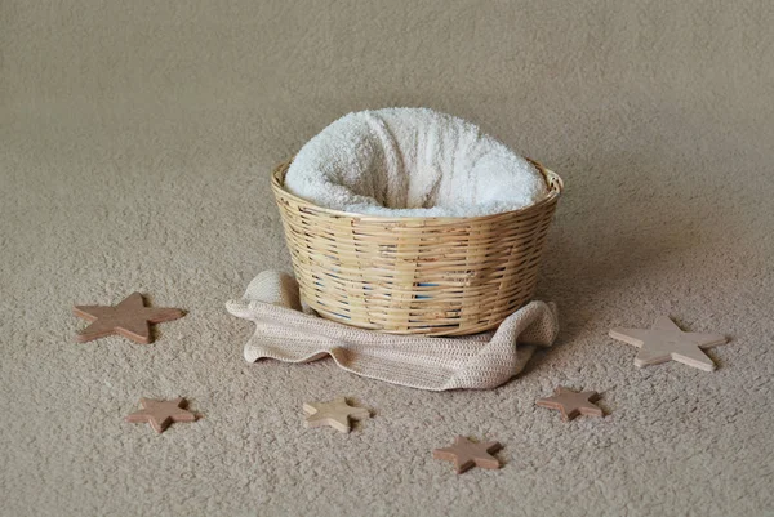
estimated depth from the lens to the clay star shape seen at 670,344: 1.88 m
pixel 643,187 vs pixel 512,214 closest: pixel 512,214
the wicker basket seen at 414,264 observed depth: 1.79 m
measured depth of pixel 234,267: 2.13 m
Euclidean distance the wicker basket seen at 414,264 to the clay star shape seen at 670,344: 0.36 m
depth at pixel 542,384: 1.80 m
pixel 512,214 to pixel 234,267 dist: 0.52 m
